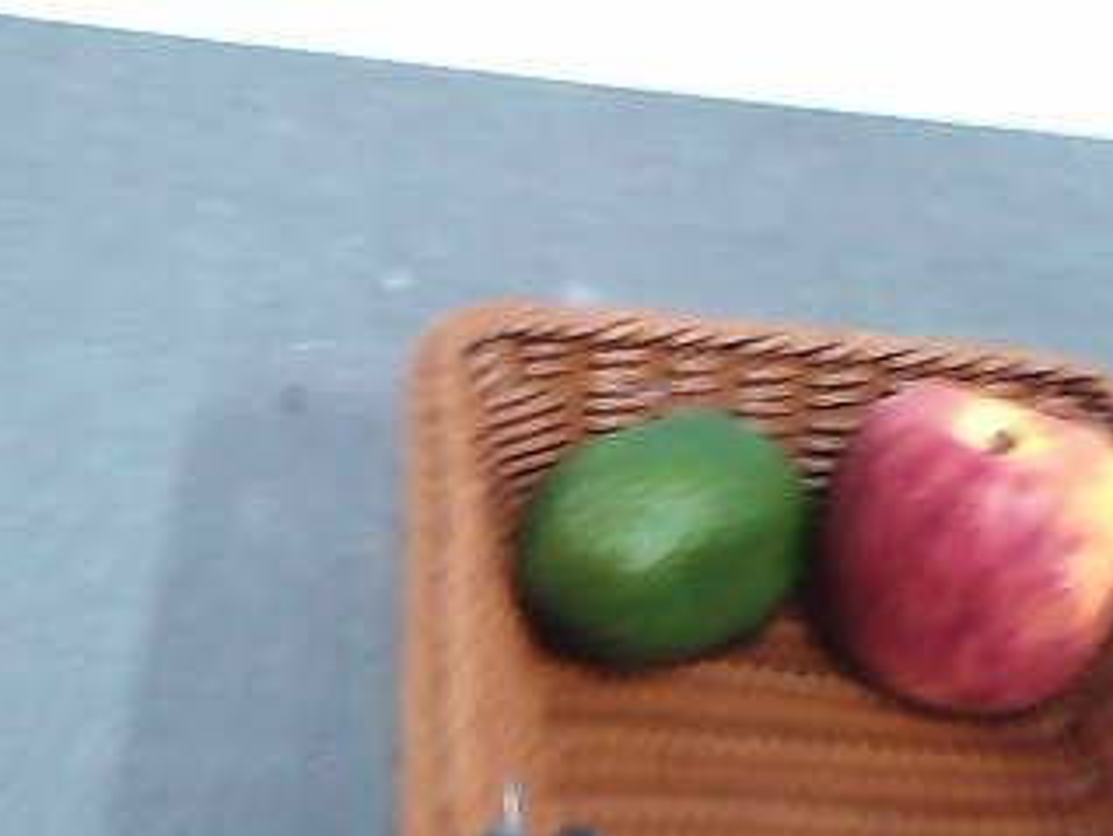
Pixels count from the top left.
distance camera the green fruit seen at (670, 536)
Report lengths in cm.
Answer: Roughly 35 cm from the viewpoint.
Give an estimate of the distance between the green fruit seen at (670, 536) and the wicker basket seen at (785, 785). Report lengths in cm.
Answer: The distance is about 6 cm.
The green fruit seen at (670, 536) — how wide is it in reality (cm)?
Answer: It measures about 7 cm.
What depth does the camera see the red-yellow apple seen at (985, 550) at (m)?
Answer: The depth is 0.35 m.
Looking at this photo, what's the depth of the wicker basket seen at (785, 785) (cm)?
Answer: Depth: 36 cm.
